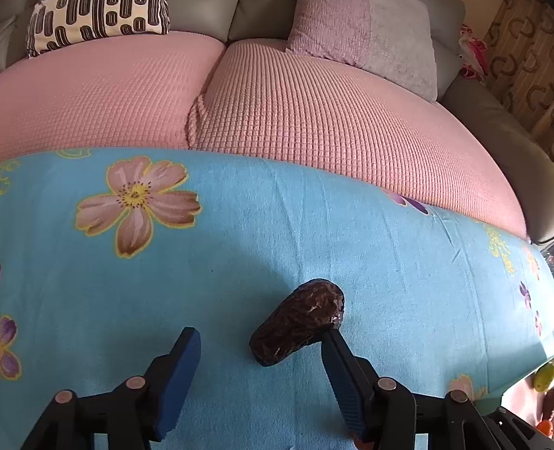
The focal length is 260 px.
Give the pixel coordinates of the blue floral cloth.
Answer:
(86,305)

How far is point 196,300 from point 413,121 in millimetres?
440

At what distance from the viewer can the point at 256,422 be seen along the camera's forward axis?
0.342 ft

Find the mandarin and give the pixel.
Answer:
(362, 444)

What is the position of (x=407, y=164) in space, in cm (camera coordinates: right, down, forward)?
(16.7, -8.2, 29.9)

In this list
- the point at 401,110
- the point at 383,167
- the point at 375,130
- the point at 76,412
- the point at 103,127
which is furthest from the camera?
the point at 401,110

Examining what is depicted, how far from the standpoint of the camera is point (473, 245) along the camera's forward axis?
24.6 centimetres

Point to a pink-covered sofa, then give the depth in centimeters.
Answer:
(297, 107), 30.1 centimeters

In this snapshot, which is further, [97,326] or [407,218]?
[407,218]

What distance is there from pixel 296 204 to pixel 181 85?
27.2cm

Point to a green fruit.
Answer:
(546,375)

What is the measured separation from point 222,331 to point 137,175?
12.6 cm

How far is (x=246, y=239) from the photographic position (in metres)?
0.16

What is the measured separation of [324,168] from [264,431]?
9.85 inches

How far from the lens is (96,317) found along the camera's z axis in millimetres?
109

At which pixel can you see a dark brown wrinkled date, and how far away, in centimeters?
[299, 322], 11.5 centimeters

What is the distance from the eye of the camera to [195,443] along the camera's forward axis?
8.9 cm

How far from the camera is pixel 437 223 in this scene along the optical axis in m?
0.24

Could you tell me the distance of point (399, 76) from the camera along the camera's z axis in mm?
488

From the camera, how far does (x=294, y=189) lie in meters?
0.20

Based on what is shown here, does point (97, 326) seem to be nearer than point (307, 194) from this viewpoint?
Yes

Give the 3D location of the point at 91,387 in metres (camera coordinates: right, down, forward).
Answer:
(-0.095, 0.080, 0.087)
